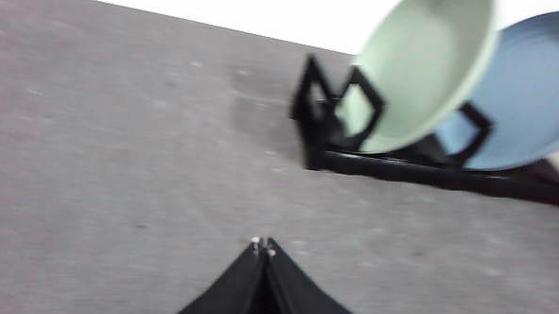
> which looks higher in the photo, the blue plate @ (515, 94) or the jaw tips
In the photo, the blue plate @ (515, 94) appears higher than the jaw tips.
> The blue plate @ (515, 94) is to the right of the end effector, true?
Yes.
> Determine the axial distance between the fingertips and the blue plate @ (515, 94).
13.8in from the fingertips.
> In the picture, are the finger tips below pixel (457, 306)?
No.
